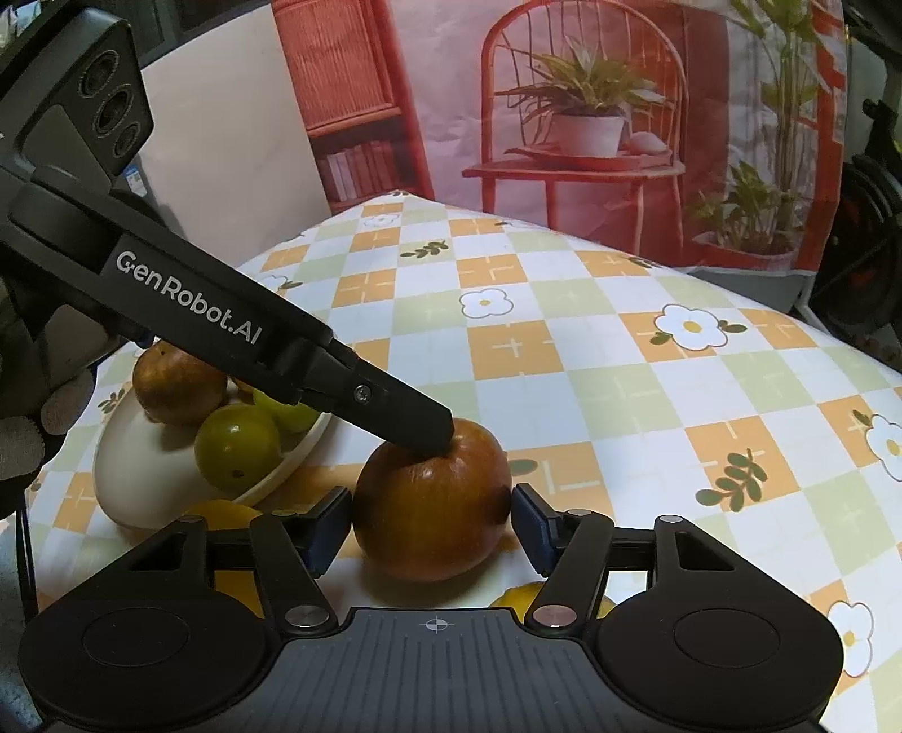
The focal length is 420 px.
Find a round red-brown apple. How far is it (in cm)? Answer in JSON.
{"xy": [427, 520], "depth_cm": 12.2}
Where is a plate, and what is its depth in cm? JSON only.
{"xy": [148, 479], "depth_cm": 23.0}
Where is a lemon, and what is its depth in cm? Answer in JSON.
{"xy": [521, 596], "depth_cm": 11.0}
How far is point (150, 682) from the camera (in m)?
0.036
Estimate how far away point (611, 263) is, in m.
0.334
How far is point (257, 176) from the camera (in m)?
0.990
